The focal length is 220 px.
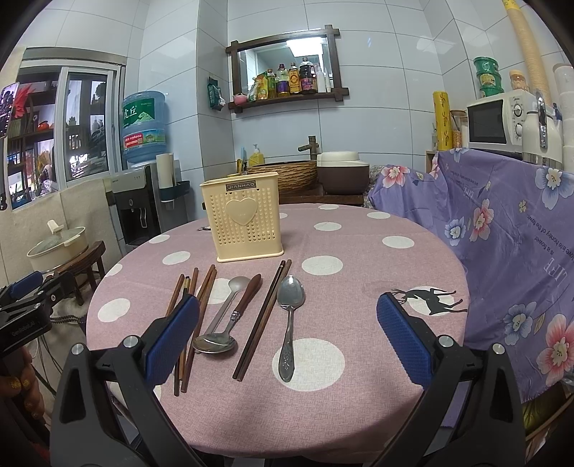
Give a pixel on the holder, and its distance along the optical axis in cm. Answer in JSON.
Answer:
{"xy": [245, 219], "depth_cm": 39.4}

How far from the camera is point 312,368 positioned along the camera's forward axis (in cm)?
18.2

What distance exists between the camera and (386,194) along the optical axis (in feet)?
2.78

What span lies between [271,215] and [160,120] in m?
1.00

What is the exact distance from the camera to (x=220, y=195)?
372 mm

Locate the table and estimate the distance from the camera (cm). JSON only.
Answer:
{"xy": [359, 413], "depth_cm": 12.6}

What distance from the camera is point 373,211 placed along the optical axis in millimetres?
648

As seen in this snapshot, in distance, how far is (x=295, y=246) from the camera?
46.1 cm

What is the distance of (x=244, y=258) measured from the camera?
41.8 cm

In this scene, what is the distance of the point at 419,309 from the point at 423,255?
0.16 m

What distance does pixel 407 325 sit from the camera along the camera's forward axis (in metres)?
0.08

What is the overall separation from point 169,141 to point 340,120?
3.376 ft

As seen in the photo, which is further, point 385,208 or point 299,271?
point 385,208

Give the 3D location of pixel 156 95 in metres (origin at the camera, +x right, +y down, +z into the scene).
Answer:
(-0.687, -0.714, 0.840)

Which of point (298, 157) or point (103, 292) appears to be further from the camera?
point (298, 157)

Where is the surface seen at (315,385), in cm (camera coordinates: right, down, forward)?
(2.5, 13.7, 16.1)

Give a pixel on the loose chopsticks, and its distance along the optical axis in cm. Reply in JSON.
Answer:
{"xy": [204, 297], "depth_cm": 29.8}

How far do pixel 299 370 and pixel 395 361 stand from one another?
0.10m

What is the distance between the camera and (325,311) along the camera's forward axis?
0.26 metres

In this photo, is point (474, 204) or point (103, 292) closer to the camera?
point (103, 292)

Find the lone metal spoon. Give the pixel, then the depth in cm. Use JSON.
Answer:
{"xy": [289, 323], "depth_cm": 24.5}
